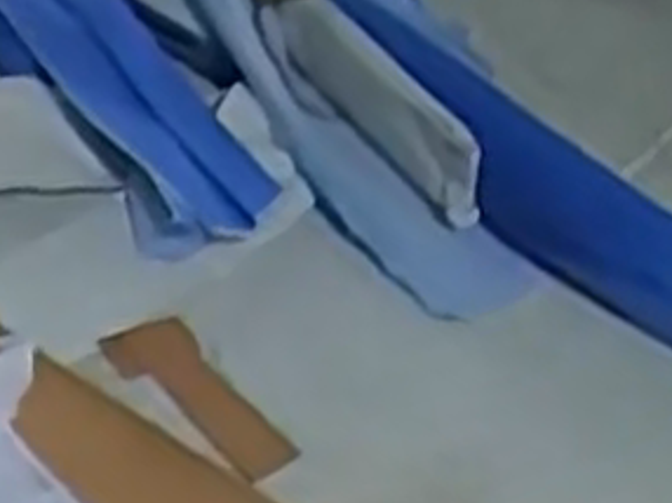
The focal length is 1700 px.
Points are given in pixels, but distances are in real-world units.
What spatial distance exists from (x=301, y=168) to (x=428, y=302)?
0.324 ft

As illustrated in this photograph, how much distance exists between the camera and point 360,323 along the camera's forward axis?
775mm

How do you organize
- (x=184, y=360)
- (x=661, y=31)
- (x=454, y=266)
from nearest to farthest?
(x=184, y=360) < (x=454, y=266) < (x=661, y=31)

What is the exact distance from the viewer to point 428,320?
0.787m

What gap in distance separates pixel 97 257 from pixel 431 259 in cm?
15.9

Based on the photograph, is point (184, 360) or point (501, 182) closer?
point (184, 360)

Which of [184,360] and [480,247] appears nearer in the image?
[184,360]

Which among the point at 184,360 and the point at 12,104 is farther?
the point at 12,104

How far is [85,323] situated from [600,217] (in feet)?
0.818

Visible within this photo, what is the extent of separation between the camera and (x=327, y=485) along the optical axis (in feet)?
2.275

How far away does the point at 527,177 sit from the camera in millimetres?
840

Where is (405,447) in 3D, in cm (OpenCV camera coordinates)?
(2.8, 8.1, 71.7)

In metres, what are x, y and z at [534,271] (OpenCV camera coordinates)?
(0.093, 0.009, 0.815)

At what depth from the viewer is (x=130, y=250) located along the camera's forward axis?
802mm

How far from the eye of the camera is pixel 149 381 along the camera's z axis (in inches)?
28.03

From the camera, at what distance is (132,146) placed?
81.1cm

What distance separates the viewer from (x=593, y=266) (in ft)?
2.654

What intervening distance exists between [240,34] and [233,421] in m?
0.263

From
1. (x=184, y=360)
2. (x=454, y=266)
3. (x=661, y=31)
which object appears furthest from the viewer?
(x=661, y=31)

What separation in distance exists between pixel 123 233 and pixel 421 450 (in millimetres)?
182

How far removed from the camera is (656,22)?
1.049 m

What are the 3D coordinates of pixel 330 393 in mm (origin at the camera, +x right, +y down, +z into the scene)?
(-3, 61, 732)

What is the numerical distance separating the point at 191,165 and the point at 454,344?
152mm
